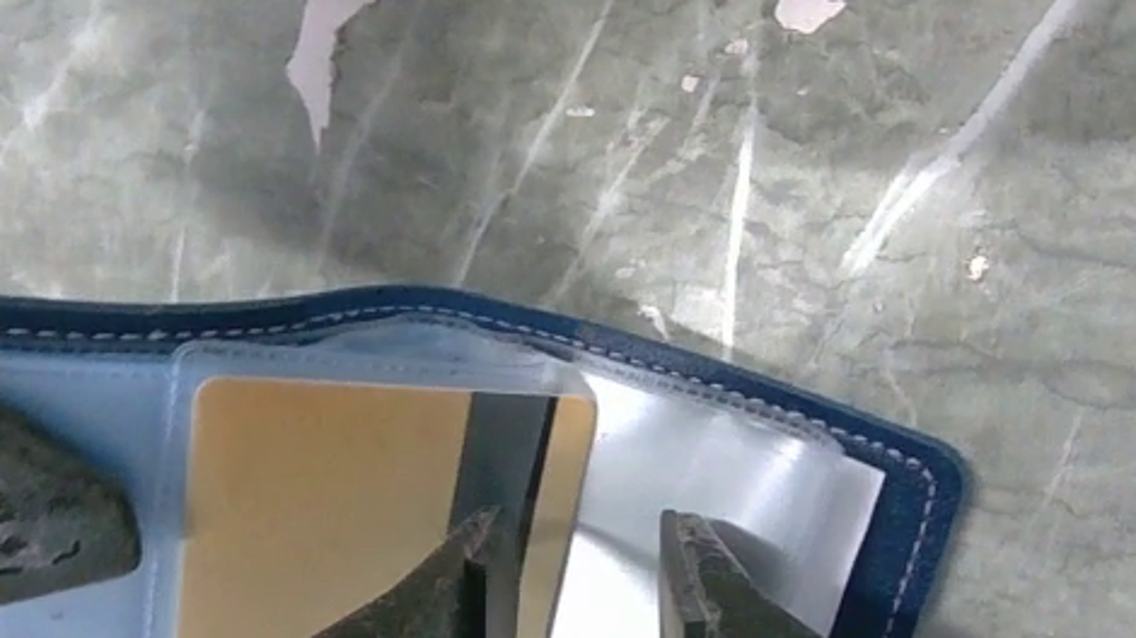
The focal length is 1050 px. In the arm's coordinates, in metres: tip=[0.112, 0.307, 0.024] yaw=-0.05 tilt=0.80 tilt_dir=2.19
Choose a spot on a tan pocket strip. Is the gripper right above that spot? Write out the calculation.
Tan pocket strip: pixel (310, 525)
Where the gripper would land: (604, 533)
Gap right in the picture ≈ -0.027 m
Gap up in the picture ≈ 0.006 m
Picture right, in the arm's axes = (cos(yaw), sin(yaw)) = (cos(-0.05), sin(-0.05)) = (0.999, -0.050)
Picture up, in the arm's axes = (-sin(yaw), cos(yaw)) = (0.050, 0.999)
Move = gap right × picture right + gap up × picture up = -0.027 × (0.999, -0.050) + 0.006 × (0.050, 0.999) = (-0.027, 0.007) m
Goal = tip + move = (0.112, 0.307) + (-0.027, 0.007) = (0.085, 0.314) m
Length of the move = √((-0.027)² + 0.007²) = 0.028 m
Lined up (within 0.02 m)? 0.028 ≥ 0.02, so no
